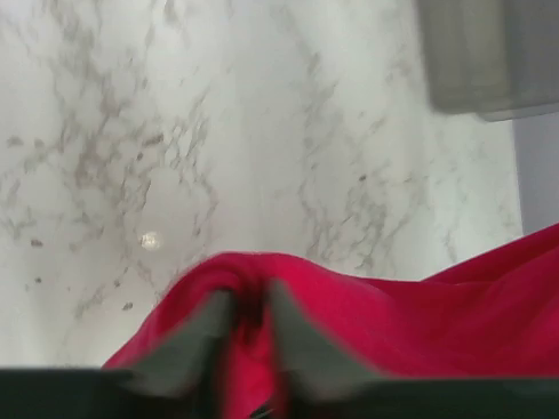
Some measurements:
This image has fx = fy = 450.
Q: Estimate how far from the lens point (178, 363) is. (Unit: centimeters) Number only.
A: 7.4
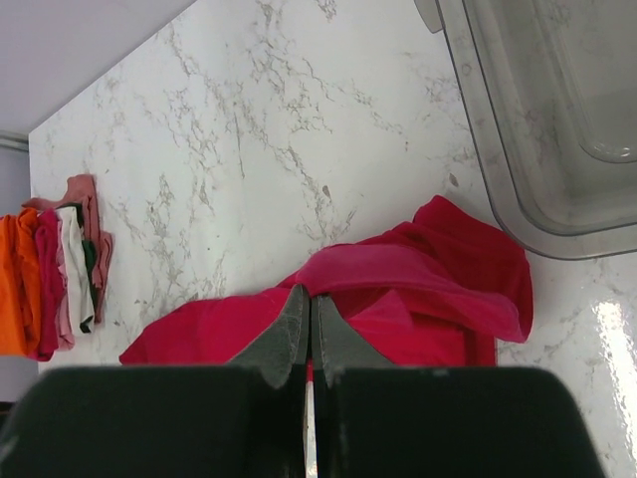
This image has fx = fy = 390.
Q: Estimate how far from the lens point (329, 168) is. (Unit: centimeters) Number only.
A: 40.3
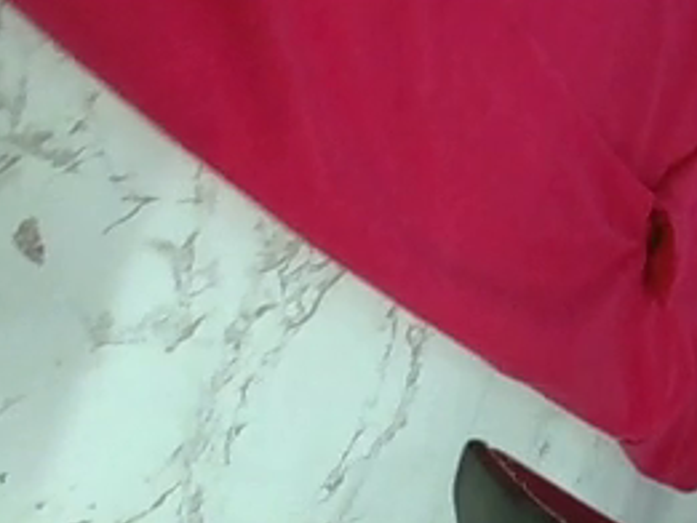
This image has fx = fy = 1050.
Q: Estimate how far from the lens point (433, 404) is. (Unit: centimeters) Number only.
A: 37.5
